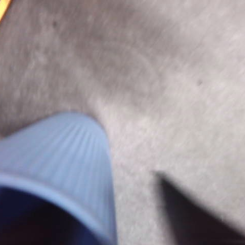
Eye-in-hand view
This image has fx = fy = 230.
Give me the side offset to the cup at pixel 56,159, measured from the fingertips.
Compared with the fingertips, the cup at pixel 56,159 sits off to the side by 0.036 m left.

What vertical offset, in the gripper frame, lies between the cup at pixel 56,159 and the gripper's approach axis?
In the wrist view, the vertical jog that puts the tool tip in line with the cup at pixel 56,159 is 0.008 m up.

